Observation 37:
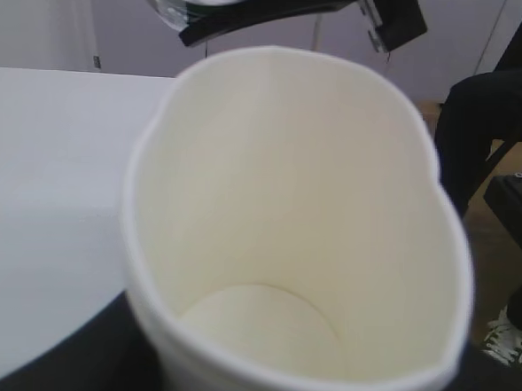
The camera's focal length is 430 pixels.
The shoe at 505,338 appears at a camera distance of 110.7 cm.
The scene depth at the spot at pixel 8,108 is 44.5 cm.
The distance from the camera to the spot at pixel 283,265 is 15.4 cm.
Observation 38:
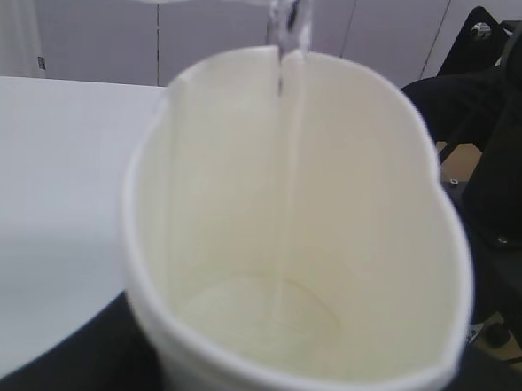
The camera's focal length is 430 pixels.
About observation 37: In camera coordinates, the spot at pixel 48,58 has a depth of 114.6 cm.
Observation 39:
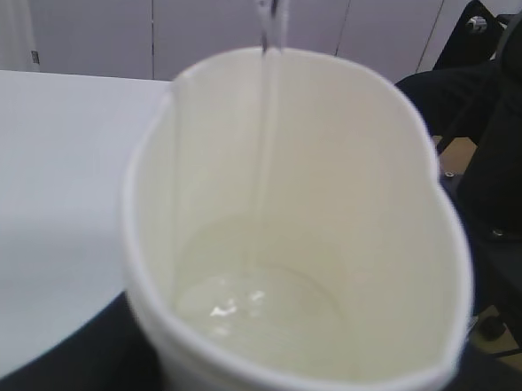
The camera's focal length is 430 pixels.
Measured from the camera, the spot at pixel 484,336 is 124.1 cm away.
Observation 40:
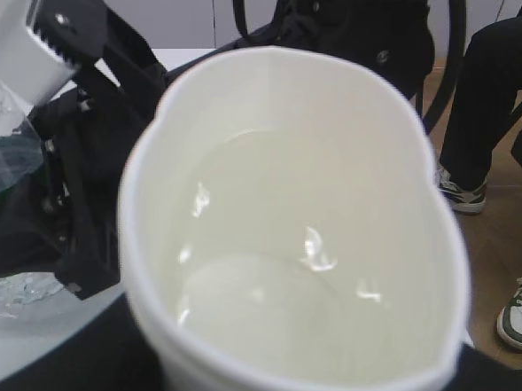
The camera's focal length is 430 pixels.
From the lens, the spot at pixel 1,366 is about 23.2 cm away.
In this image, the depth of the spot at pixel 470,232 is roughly 134.7 cm.
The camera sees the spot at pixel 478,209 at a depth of 137.6 cm.
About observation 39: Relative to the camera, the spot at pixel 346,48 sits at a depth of 165.3 cm.
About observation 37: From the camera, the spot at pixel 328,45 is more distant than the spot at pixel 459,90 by 41.8 cm.
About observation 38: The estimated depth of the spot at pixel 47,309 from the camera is 27.1 cm.
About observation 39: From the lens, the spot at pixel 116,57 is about 149.3 cm away.
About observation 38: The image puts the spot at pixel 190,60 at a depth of 156.3 cm.
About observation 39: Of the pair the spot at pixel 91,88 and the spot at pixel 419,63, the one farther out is the spot at pixel 419,63.
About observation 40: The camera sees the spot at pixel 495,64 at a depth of 110.1 cm.
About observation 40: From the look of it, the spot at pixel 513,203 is 144.9 cm from the camera.
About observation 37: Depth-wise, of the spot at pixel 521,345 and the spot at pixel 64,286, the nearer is the spot at pixel 64,286.
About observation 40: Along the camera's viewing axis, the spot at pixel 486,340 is 108.9 cm out.
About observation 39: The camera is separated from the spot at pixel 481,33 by 124.6 cm.
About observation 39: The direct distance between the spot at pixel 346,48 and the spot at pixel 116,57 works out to 84.8 cm.
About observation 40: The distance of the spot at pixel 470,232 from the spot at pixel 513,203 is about 22.9 cm.
